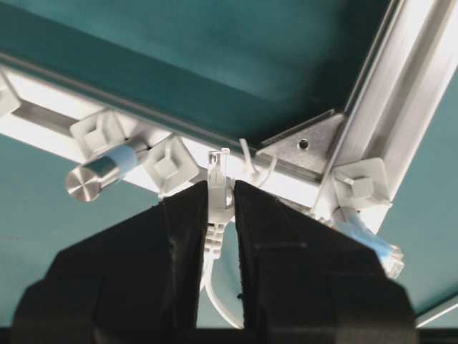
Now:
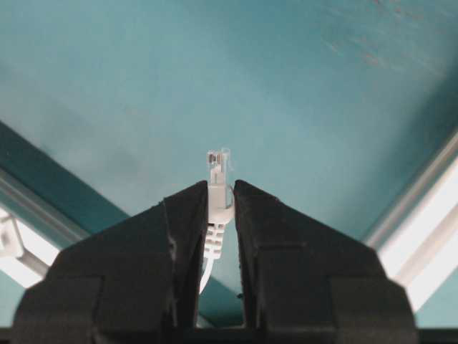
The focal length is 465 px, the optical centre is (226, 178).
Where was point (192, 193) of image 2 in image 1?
on the gripper
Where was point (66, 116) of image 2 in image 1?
out of view
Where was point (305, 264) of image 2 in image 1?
on the gripper
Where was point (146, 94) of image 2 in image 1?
out of view
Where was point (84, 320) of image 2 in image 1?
on the gripper
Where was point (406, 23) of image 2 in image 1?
out of view
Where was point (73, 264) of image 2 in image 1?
on the gripper
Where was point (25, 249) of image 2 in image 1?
[24, 102]
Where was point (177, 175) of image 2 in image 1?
out of view
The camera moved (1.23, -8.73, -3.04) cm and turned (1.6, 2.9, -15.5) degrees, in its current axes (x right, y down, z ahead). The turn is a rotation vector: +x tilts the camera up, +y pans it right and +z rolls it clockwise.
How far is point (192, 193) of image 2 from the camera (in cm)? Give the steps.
Match in image 1: it moves with the camera, so can't triangulate
Depth ≈ 13.2 cm
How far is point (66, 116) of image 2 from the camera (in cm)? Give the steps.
Match in image 1: out of view, so can't triangulate
Depth ≈ 25.0 cm
